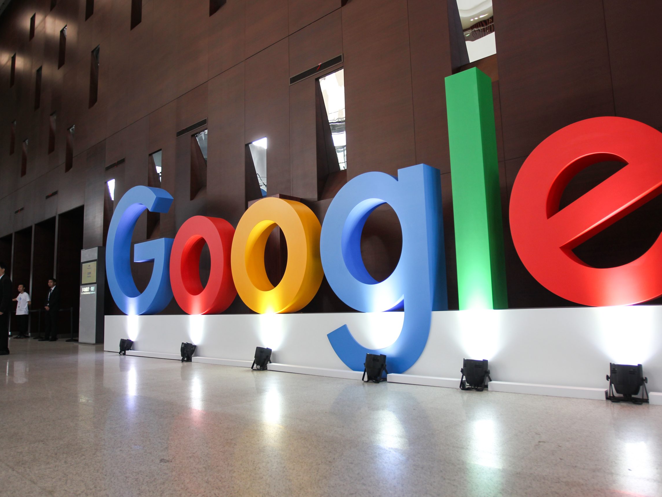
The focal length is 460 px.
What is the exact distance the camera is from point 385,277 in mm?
5982

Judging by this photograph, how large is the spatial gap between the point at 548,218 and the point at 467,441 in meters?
2.19

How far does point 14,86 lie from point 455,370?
64.6ft

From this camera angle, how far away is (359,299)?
497cm

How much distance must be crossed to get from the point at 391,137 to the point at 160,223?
5766mm

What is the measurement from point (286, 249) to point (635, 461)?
19.0 ft

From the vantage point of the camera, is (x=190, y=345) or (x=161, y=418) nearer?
(x=161, y=418)

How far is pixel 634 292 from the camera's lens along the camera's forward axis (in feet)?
10.9

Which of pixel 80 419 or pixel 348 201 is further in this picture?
pixel 348 201

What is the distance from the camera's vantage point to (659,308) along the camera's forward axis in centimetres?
317

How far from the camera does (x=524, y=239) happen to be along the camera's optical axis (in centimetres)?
394

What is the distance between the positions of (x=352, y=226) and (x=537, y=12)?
10.0ft

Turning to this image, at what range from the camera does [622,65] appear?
428 cm

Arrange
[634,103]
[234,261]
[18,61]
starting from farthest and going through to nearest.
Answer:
[18,61]
[234,261]
[634,103]

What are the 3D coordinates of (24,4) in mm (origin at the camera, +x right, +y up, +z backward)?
(-10881, 8660, -16675)

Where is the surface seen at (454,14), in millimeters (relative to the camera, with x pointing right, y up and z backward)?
(1528, 2890, -5619)

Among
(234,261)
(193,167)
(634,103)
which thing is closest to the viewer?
(634,103)

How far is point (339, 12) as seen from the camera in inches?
265

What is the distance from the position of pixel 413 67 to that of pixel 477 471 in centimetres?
507

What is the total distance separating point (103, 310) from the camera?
1074 cm

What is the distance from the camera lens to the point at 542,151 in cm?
393

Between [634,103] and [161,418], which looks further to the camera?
[634,103]

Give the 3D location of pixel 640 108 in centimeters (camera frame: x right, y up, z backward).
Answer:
(288, 130, -416)
